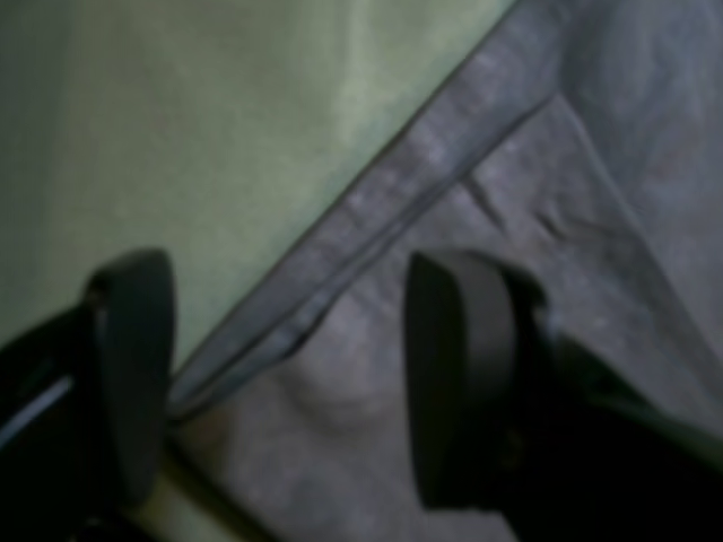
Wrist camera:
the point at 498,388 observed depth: 0.084m.
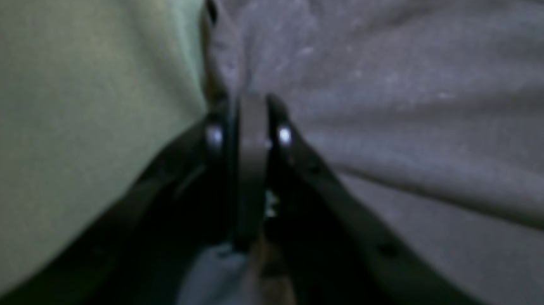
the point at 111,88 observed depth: 0.119m.
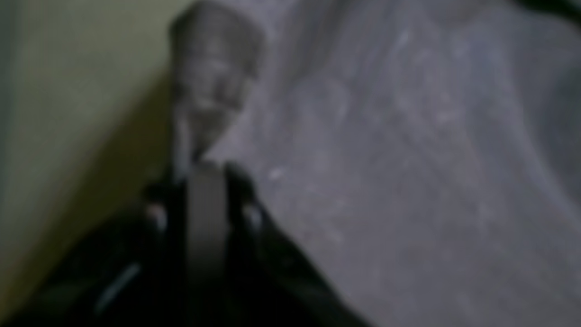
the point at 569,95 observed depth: 0.217m.
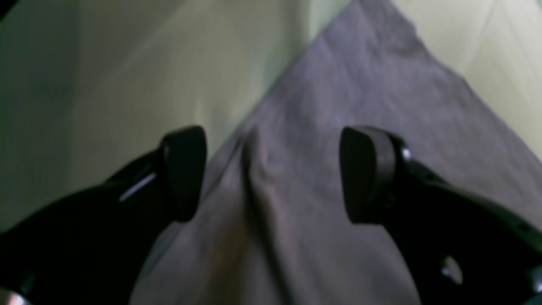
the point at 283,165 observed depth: 0.182m.
